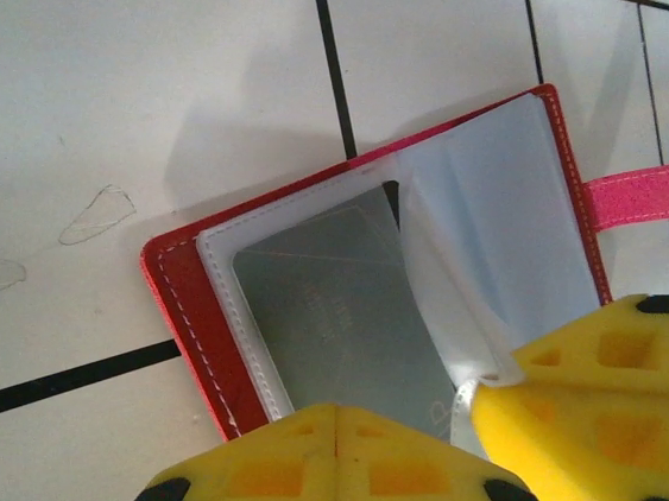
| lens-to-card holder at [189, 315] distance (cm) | 9.8 |
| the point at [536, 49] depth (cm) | 18.4 |
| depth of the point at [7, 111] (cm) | 8.3 |
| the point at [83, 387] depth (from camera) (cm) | 8.7 |
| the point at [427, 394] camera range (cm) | 13.2 |
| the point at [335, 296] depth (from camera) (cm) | 11.8 |
